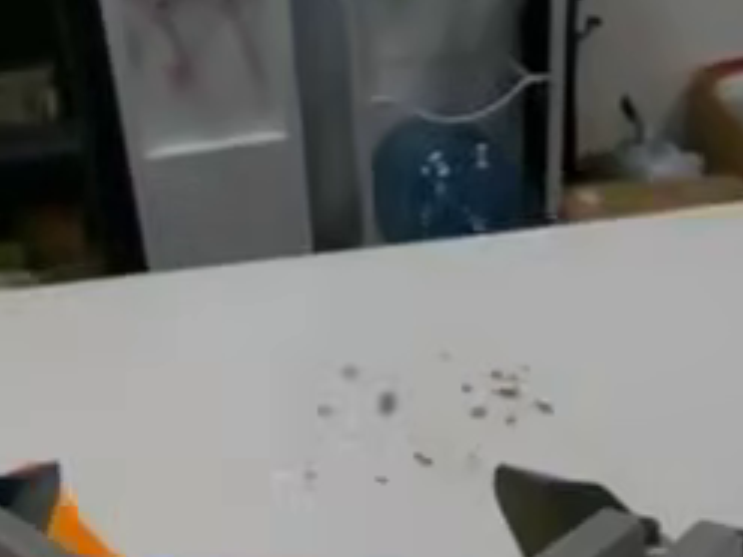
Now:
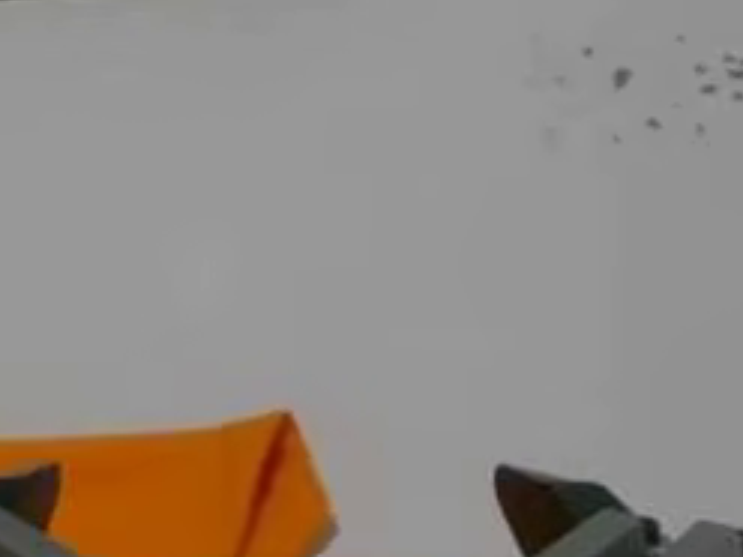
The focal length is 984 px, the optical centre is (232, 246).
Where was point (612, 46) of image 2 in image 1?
[389, 365]
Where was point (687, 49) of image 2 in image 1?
[456, 367]
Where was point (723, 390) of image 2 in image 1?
out of view
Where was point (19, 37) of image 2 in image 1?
out of view
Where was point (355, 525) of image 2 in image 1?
out of view
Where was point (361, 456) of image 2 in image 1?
out of view
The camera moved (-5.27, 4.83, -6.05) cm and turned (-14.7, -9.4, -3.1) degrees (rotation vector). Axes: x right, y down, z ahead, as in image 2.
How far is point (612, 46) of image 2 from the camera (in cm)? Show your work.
Match in image 1: (389, 365)
Lens distortion: small
With the camera's turn undone = (389, 365) rotated by (14.7, 9.4, 3.1) degrees = (562, 124)
Disparity in y = 124 − 46 = 78 px
Pixels from centre = 124 − 246 = -122 px
Depth = (focal length × move down − pixels from centre × move ahead) ÷ disparity = (984 × 4.83 − (-122) × (-6.05)) ÷ 78 = (4752.72 − 738.1) ÷ 78 = 4014.62 ÷ 78 = 51.5 cm
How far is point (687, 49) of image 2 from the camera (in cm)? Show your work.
Match in image 1: (456, 367)
Lens distortion: small
With the camera's turn undone = (456, 367) rotated by (14.7, 9.4, 3.1) degrees = (634, 130)
Disparity in y = 130 − 49 = 81 px
Pixels from centre = 130 − 246 = -116 px
Depth = (focal length × move down − pixels from centre × move ahead) ÷ disparity = (984 × 4.83 − (-116) × (-6.05)) ÷ 81 = (4752.72 − 701.8) ÷ 81 = 4050.92 ÷ 81 = 50.0 cm
